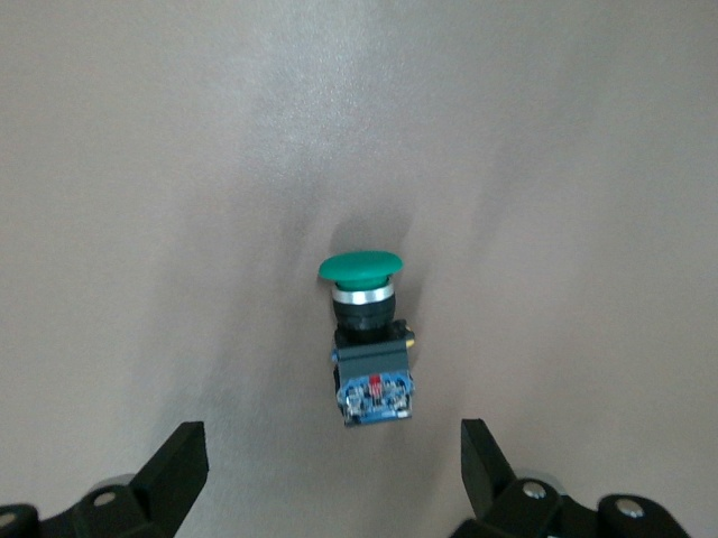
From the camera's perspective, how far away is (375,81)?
0.20 m

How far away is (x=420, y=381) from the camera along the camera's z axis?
23.7 cm

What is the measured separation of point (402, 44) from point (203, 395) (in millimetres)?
200

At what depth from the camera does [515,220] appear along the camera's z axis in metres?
0.23

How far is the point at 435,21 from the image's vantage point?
0.20 m

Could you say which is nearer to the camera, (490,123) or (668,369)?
(490,123)

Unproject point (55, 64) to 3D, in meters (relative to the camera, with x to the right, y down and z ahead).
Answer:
(-0.134, -0.090, 0.188)

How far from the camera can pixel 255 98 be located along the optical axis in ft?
0.66

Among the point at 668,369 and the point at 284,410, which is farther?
the point at 668,369

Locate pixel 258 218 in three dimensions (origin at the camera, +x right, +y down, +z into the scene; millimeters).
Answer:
(-50, -26, 210)

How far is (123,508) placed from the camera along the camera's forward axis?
100 millimetres

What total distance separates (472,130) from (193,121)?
0.13m

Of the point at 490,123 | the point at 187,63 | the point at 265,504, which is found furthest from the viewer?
the point at 265,504

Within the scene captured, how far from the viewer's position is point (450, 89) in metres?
0.21

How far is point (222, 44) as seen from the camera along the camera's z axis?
0.637 ft

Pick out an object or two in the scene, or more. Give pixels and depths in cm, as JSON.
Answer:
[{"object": "button", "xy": [364, 335], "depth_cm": 20.3}]

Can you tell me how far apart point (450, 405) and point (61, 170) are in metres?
0.23

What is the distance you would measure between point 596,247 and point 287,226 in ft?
0.54
